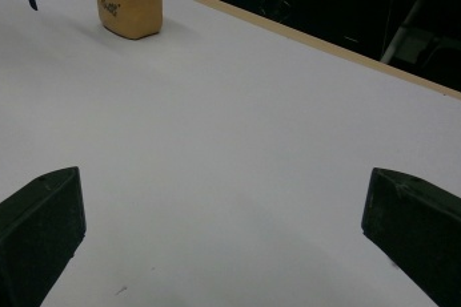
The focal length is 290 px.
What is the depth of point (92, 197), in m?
0.188
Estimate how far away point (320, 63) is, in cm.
36.2
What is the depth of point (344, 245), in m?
0.179
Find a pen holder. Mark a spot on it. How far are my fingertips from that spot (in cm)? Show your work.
Where the fingertips would meet: at (220, 176), depth ≈ 11.2 cm
Pen holder: at (131, 16), depth ≈ 33.9 cm
Ahead = object depth - fingertip depth = 33.9 - 11.2 = 22.7 cm
Right of the fingertips ≈ -8.7 cm
Down from the fingertips ≈ -17.5 cm
Straight-line distance = √(ahead² + right² + down²) = √(22.7² + (-8.7)² + (-17.5)²) = 30.0 cm
